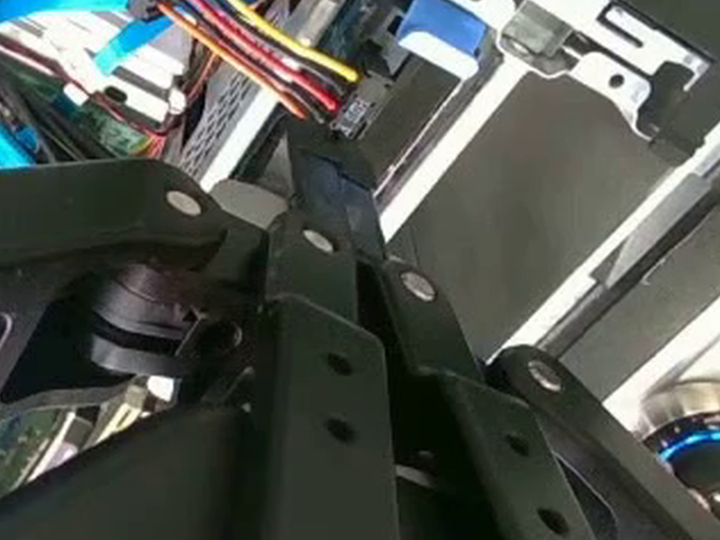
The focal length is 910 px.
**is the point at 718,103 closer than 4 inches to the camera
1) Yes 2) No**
2

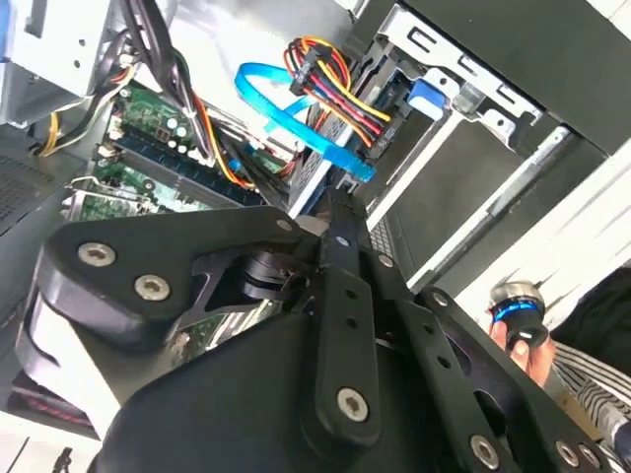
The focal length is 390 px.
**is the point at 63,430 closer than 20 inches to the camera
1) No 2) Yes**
2

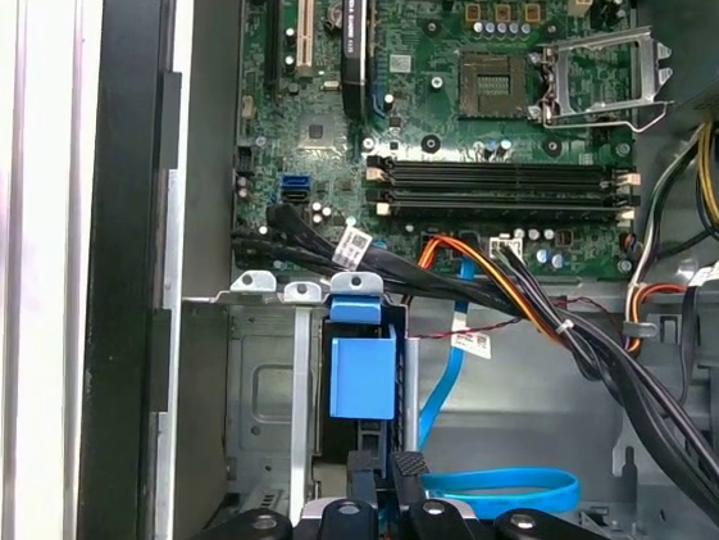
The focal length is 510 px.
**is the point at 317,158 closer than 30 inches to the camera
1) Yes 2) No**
1

